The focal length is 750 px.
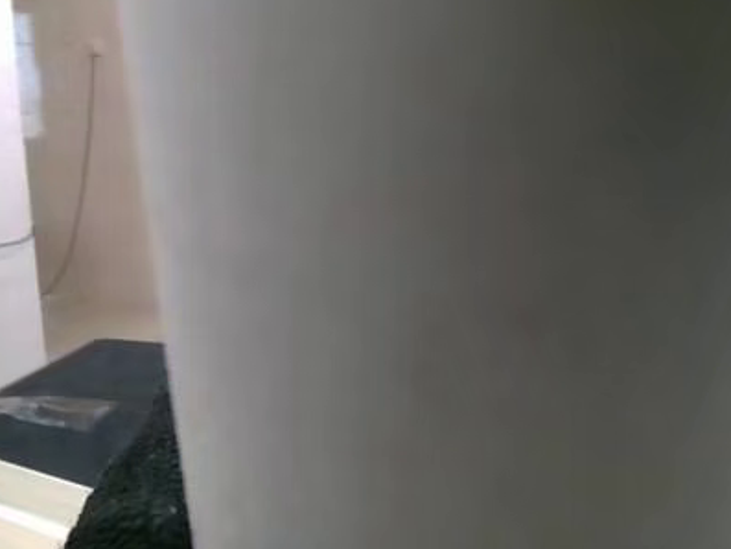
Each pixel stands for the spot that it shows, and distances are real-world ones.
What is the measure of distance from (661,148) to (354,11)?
0.76 inches

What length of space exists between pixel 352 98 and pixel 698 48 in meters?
0.019

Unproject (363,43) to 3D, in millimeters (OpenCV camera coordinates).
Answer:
(0, -13, 42)

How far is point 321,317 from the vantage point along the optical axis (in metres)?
0.050

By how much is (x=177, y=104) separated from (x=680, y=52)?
0.031 metres

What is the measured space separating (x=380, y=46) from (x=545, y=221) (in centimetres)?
1.4

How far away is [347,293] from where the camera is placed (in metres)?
0.049

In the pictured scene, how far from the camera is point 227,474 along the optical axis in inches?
2.37

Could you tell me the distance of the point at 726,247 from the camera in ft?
0.149

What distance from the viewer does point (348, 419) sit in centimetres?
5.3

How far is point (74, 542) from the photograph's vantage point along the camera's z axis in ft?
0.225

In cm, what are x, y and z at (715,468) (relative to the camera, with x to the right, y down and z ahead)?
(2.4, 1.3, 5.3)

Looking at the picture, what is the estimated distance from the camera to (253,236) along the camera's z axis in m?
0.050

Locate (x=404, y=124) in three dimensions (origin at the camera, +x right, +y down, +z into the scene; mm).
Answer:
(2, -9, 44)

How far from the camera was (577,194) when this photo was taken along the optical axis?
4.4 centimetres

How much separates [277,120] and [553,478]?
0.100 ft

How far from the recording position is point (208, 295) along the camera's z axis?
0.054 m
